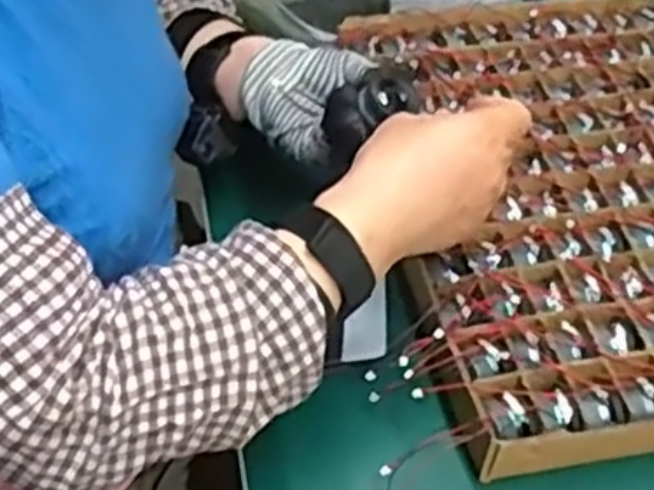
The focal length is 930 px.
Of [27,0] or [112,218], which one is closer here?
[27,0]

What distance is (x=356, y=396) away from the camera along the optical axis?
55.4 centimetres

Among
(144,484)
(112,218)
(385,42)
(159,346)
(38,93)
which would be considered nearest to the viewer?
(159,346)

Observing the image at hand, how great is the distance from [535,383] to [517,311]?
0.05 metres

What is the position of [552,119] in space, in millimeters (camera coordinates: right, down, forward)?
(167, -91, 705)

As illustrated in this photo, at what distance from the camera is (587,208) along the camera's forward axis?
25.21 inches

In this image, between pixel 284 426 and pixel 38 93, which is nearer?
pixel 38 93

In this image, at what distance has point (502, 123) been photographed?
51.2 cm

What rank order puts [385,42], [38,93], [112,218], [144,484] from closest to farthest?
1. [38,93]
2. [112,218]
3. [144,484]
4. [385,42]

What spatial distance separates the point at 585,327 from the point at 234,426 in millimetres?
239

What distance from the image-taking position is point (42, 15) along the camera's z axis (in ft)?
1.64

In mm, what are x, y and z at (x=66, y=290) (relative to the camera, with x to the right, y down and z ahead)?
(-115, 20, 411)

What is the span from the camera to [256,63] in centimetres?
63.9

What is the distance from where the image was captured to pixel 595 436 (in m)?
0.52

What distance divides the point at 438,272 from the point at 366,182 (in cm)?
11.6

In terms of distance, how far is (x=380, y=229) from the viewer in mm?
493

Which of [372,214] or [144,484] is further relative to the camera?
[144,484]

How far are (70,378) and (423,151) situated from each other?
0.719ft

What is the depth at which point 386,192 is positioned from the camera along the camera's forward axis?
494 mm

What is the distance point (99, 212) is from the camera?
1.742 feet

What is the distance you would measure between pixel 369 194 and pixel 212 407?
0.14m

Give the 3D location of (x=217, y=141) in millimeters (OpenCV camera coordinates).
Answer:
(-76, -70, 654)

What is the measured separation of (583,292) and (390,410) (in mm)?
144
